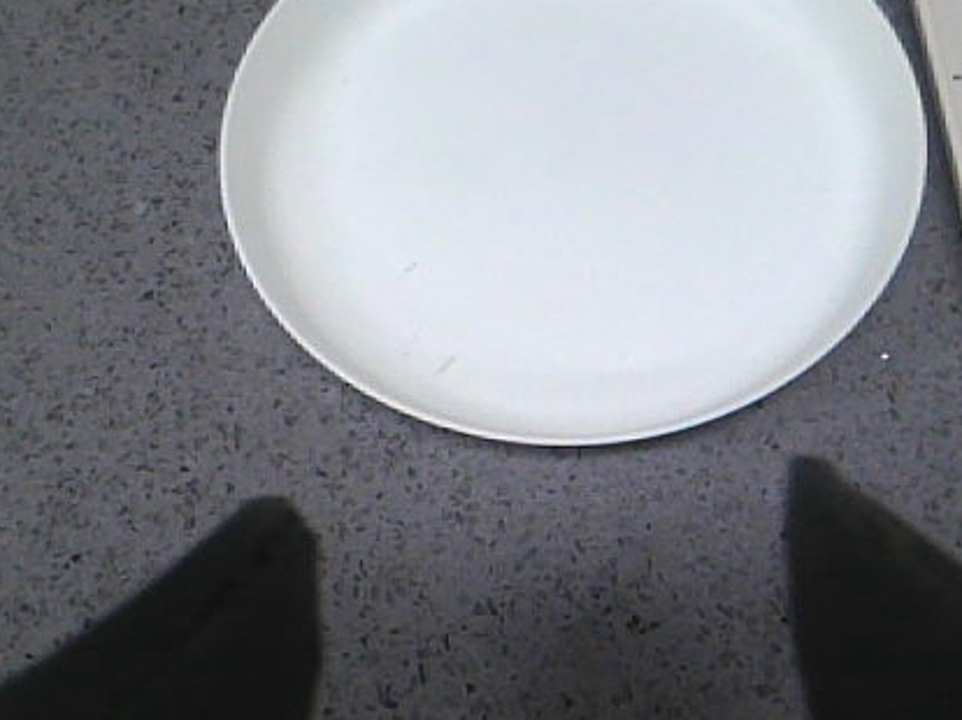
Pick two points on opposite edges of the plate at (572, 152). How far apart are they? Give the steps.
Physical span ~ 18.2 cm
Edge pixels: (221, 157), (923, 157)
Apparent span = 923 - 221 = 702 px
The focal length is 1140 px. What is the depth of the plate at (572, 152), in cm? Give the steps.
Depth = focal length * physical span / apparent span = 1140 * 18.2 / 702 = 29.6 cm
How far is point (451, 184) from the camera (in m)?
0.316
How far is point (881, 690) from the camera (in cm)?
9.5
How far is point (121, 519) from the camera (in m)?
0.276
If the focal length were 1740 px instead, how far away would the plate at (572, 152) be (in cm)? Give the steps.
Depth = focal length * physical span / apparent span = 1740 * 18.2 / 702 = 45.1 cm
